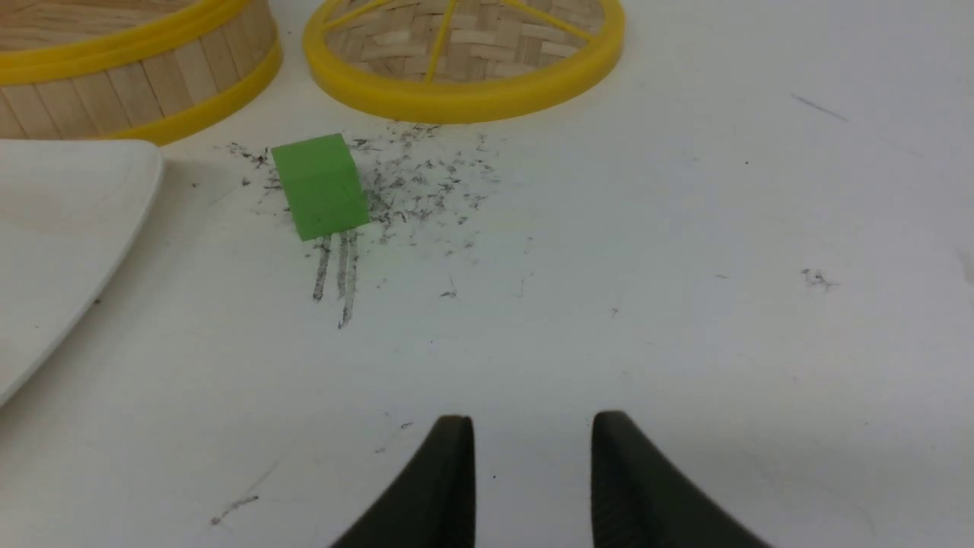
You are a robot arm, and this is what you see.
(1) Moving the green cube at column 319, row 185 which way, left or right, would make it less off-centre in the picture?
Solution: right
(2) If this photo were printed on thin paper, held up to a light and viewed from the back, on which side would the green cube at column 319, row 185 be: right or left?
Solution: right
